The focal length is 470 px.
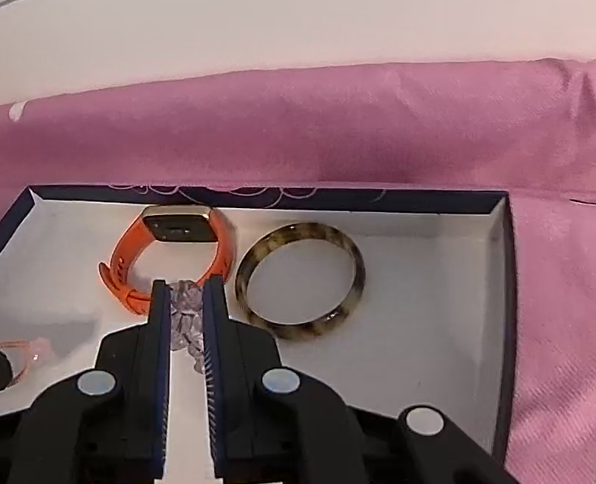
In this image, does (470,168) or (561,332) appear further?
(470,168)

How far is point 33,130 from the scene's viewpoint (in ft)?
1.160

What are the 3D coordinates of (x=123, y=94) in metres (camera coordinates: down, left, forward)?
(-0.109, 0.127, 0.315)

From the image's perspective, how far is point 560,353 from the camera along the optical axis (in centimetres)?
17.2

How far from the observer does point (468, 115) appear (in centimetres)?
24.2

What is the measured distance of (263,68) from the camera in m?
0.283

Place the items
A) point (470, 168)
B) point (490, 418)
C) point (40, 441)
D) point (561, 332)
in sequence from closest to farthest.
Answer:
1. point (40, 441)
2. point (490, 418)
3. point (561, 332)
4. point (470, 168)

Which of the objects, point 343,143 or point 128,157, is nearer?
point 343,143

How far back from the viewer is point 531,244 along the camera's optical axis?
205 millimetres

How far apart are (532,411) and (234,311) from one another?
14.5 cm

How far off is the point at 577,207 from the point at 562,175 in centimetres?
4.8

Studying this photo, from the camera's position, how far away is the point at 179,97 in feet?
0.971

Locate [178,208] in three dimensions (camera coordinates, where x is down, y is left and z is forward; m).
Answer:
(-0.018, 0.063, 0.242)

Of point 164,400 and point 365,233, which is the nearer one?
point 164,400

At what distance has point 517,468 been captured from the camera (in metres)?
0.150

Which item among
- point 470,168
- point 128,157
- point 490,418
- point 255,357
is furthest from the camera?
point 128,157

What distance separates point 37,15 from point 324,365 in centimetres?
31.7

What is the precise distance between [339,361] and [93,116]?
0.869 ft

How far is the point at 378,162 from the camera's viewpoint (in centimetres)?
27.9

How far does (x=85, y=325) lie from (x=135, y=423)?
18.2 centimetres

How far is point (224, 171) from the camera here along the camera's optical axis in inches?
12.55

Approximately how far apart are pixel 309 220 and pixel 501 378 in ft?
0.399

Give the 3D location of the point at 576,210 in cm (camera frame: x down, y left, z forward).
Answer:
(-1.0, -14.1, 20.2)
